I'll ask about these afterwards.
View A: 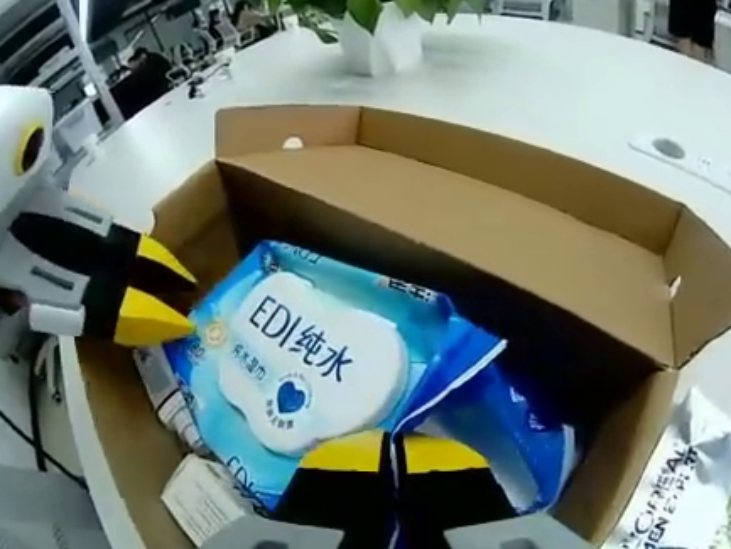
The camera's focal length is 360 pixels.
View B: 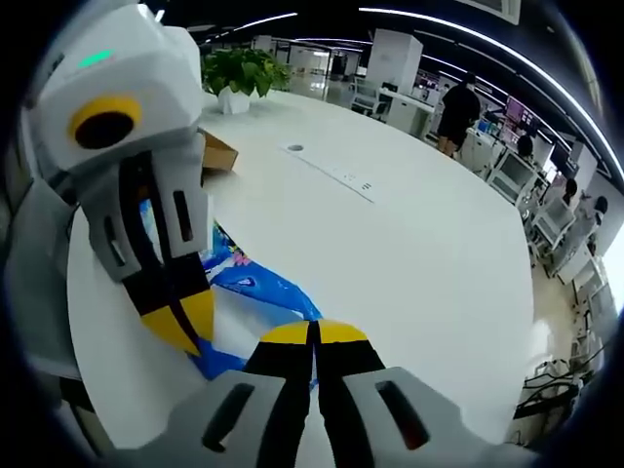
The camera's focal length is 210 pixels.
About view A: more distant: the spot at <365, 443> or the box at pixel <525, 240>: the box at pixel <525, 240>
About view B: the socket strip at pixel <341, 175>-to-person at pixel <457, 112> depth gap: 121.4cm
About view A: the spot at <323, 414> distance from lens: 13.4cm
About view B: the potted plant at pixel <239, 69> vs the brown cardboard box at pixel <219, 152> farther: the potted plant
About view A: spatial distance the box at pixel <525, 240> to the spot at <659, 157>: 26.2cm
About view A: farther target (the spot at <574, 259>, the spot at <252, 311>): the spot at <252, 311>
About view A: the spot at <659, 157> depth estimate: 25.2cm
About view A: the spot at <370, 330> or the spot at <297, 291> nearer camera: the spot at <370, 330>
